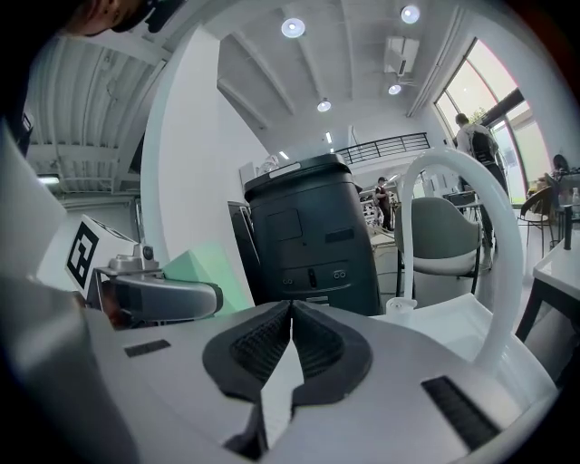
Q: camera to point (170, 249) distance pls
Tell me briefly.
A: Looking through the camera, point (170, 249) is about 259 mm away.
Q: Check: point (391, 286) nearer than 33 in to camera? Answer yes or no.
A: No
